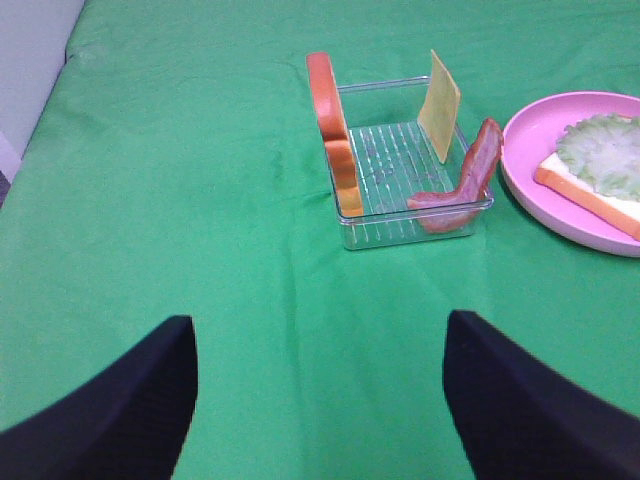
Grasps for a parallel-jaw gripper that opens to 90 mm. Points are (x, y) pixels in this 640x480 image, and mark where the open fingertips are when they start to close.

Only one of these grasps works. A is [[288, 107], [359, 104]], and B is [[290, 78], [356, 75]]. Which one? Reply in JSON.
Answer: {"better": "A", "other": "off_balance"}

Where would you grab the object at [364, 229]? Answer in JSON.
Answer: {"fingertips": [[400, 250], [410, 179]]}

